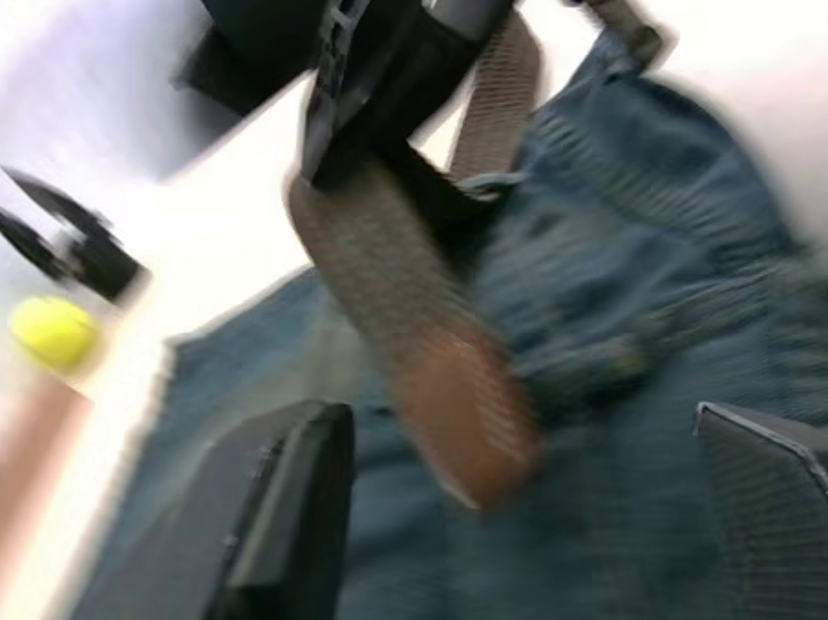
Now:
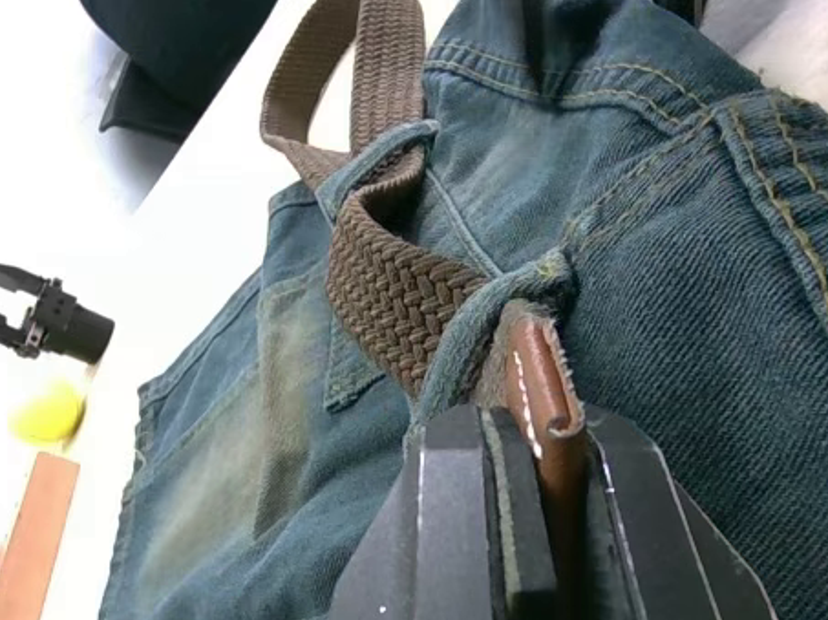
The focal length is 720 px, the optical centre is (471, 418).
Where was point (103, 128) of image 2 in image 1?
[172, 81]
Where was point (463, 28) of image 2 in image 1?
[569, 112]
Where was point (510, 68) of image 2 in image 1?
[603, 165]
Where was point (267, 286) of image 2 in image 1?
[329, 284]
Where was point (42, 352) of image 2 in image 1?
[66, 277]
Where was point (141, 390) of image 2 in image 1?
[171, 345]
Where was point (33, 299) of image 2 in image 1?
[75, 230]
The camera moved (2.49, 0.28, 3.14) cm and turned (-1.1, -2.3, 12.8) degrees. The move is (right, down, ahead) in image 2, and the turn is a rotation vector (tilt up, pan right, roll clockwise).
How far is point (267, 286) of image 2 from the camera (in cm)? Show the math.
In image 1: (329, 284)
Lens distortion: small
With the camera's turn undone = (329, 284) rotated by (1.1, 2.3, -12.8) degrees = (331, 302)
Parallax in x = 331 - 267 = 64 px
Pixels from centre = 331 - 471 = -140 px
Depth = (focal length * move right - pixels from centre * move ahead) / parallax = (720 * 2.49 - (-140) * 3.14) / 64 = (1792.8 - (-439.6)) / 64 = 2232.4 / 64 = 34.9 cm
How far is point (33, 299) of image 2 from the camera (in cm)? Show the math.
In image 1: (75, 230)
Lens distortion: small
With the camera's turn undone = (75, 230) rotated by (1.1, 2.3, -12.8) degrees = (78, 307)
Parallax in x = 78 - 33 = 45 px
Pixels from centre = 78 - 471 = -393 px
Depth = (focal length * move right - pixels from centre * move ahead) / parallax = (720 * 2.49 - (-393) * 3.14) / 45 = (1792.8 - (-1234.02)) / 45 = 3026.82 / 45 = 67.3 cm
